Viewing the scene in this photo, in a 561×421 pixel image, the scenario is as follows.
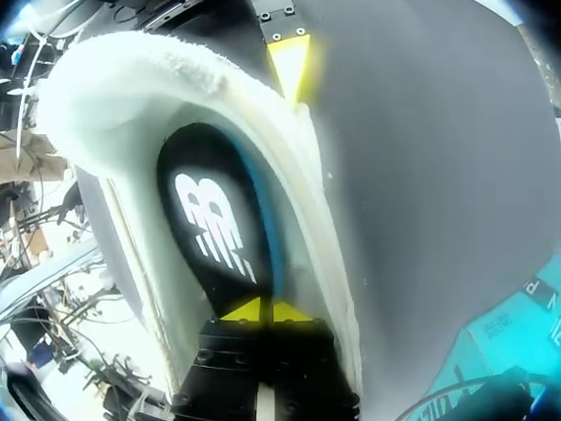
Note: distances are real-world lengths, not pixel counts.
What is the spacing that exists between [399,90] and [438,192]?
0.251 feet

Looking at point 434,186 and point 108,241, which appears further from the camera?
point 108,241

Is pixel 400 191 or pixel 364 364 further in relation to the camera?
pixel 364 364

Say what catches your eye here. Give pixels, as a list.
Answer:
- shoe (159, 73)
- dark insole (218, 232)

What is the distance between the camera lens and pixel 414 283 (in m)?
0.138

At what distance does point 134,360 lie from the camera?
1.647 m

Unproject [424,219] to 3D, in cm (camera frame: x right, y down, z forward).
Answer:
(10.5, 0.5, 12.5)

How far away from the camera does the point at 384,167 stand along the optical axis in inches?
4.80

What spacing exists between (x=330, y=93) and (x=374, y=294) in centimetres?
15.0

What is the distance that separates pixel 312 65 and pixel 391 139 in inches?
2.78

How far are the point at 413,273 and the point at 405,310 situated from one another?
3.9 cm

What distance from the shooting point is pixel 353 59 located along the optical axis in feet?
0.349

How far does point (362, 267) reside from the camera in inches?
5.53

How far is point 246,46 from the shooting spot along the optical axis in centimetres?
11.2

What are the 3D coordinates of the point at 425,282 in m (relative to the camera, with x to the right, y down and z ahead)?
(0.123, 0.058, 0.136)

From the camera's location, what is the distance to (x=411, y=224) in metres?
0.128

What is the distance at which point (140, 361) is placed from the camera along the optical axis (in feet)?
5.279

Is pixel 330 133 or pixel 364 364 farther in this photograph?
pixel 364 364
